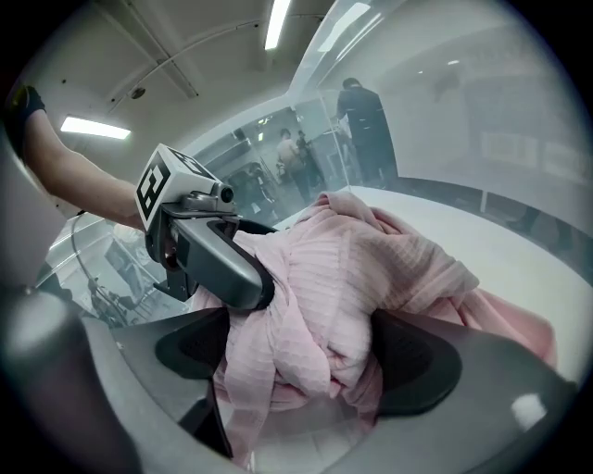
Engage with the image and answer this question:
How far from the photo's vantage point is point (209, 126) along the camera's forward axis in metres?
2.16

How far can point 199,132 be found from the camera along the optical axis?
7.069ft

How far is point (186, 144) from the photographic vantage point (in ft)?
7.11

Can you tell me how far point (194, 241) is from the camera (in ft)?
0.36

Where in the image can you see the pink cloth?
(314,305)
